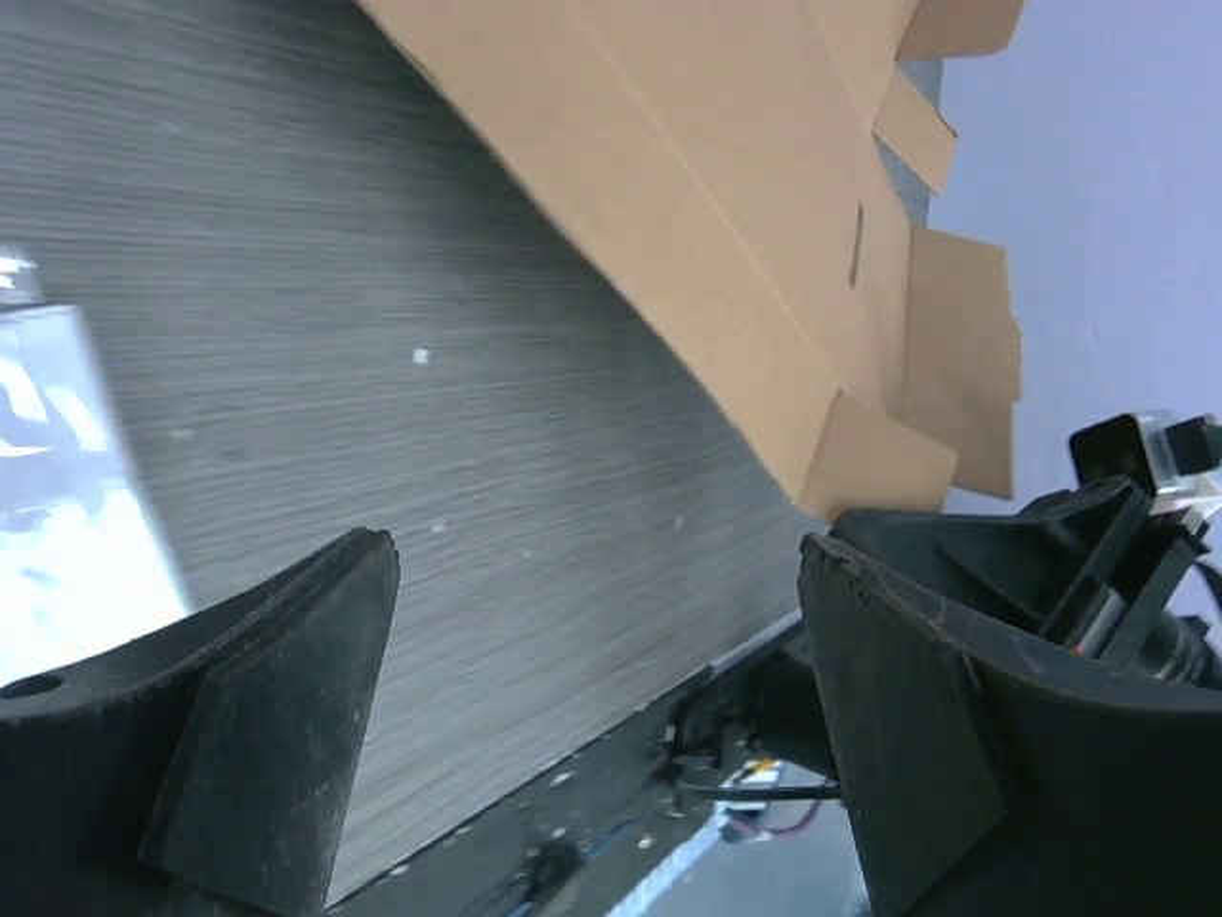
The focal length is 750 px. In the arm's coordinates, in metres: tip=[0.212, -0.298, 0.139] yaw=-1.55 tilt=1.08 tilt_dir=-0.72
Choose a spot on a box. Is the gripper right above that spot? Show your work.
Box: at (690, 138)
Where the gripper would land: (277, 480)
Error right in the image: about 0.112 m
Error up in the image: about 0.109 m
Image right, in the arm's axes = (cos(yaw), sin(yaw)) = (cos(-1.55), sin(-1.55)) = (0.021, -1.000)
Image up, in the arm's axes = (-sin(yaw), cos(yaw)) = (1.000, 0.021)
Move = error right * image right + error up * image up = 0.112 * (0.021, -1.000) + 0.109 * (1.000, 0.021) = (0.111, -0.110) m
Goal = tip + move = (0.212, -0.298) + (0.111, -0.110) = (0.323, -0.408) m
Distance to move = sqrt(0.111^2 + (-0.110)^2) = 0.156 m
Lined up (within 0.02 m)? 0.156 >= 0.02, so no
